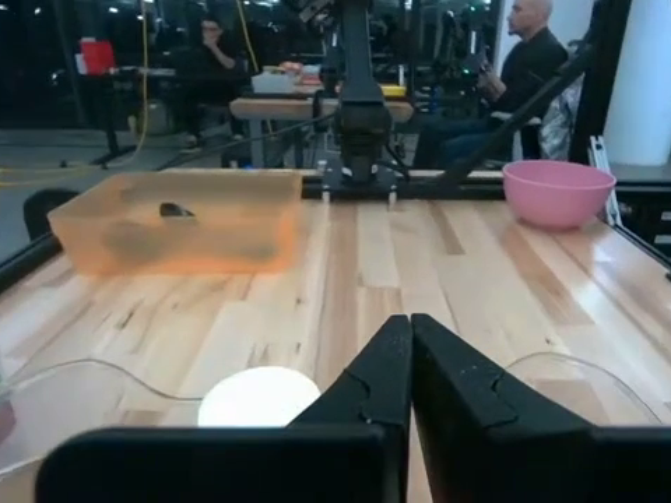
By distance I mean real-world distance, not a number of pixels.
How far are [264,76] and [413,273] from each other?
201.9cm

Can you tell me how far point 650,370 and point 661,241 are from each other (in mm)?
534

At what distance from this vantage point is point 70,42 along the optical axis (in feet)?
15.075

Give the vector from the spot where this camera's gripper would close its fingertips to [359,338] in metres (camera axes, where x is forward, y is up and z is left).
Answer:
(0.289, -0.056, -0.003)

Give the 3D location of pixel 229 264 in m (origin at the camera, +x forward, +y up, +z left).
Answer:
(0.514, -0.015, 0.116)

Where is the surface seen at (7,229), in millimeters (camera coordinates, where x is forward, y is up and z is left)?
(2949, 133, 2014)

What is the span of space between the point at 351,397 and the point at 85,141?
224.32 inches

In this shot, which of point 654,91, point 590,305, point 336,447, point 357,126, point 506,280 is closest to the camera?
point 336,447

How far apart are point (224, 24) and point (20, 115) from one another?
2.544 metres

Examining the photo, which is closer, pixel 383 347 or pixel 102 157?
pixel 383 347

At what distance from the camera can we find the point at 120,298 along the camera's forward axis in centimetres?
47.0

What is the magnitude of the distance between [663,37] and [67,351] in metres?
4.855

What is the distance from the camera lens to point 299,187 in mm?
642

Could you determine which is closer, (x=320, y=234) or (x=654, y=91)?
(x=320, y=234)

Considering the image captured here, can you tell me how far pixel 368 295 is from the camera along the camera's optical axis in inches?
18.23

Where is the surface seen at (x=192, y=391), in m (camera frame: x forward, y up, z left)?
(0.341, -0.103, 0.105)

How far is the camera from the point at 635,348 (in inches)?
14.48

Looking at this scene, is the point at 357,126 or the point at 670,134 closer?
the point at 357,126

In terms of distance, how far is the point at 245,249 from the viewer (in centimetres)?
50.6

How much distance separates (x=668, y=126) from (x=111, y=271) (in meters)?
4.923

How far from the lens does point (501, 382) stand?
69 millimetres

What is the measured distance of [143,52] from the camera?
14.317 ft

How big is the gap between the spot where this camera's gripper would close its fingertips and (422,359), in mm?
23

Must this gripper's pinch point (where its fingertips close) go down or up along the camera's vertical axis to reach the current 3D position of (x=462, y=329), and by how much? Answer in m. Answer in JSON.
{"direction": "down", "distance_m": 0.051}

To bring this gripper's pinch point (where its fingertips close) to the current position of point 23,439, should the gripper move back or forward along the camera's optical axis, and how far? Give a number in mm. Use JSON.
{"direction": "forward", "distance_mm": 198}

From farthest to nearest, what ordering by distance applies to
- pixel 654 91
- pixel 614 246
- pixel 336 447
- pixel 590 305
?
1. pixel 654 91
2. pixel 614 246
3. pixel 590 305
4. pixel 336 447

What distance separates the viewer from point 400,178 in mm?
763
